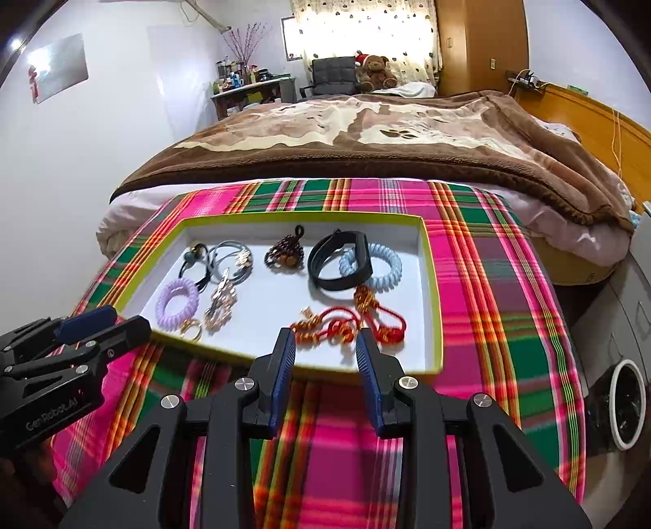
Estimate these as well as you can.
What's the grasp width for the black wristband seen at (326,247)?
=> around 53 mm
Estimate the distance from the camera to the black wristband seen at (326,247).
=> around 227 mm
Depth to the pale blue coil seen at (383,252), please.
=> around 226 mm
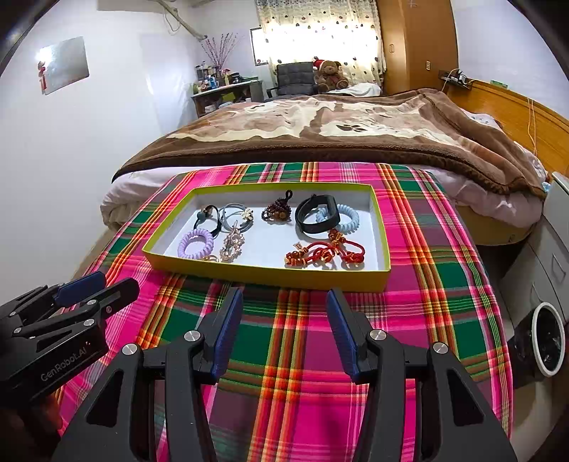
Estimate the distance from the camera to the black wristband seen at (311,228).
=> around 249 mm
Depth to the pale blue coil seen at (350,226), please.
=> around 254 mm
